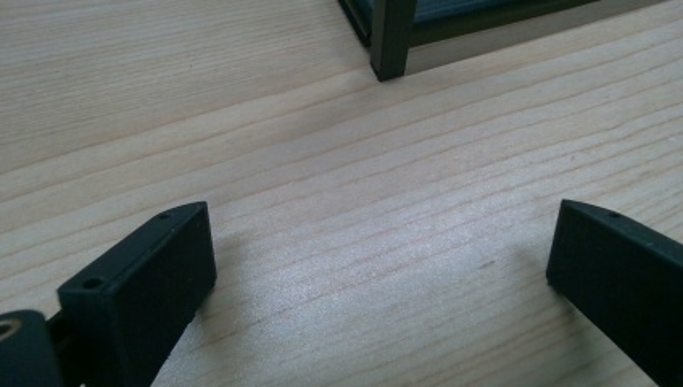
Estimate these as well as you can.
What distance separates the surface at (409, 287) from the camera?
~7.8 cm
What distance separates the surface at (253, 104) from the camera?
~10.1 cm
What distance separates the surface at (525, 120) from the camera?
~9.8 cm
What distance separates the surface at (86, 141) from the camera?
~9.6 cm
What distance separates the surface at (401, 223) from the camera?
~8.5 cm
What distance separates the surface at (372, 165) from the camera?
~9.2 cm
How far do you reckon the surface at (469, 339) is from the surface at (253, 104)?
~8.2 cm
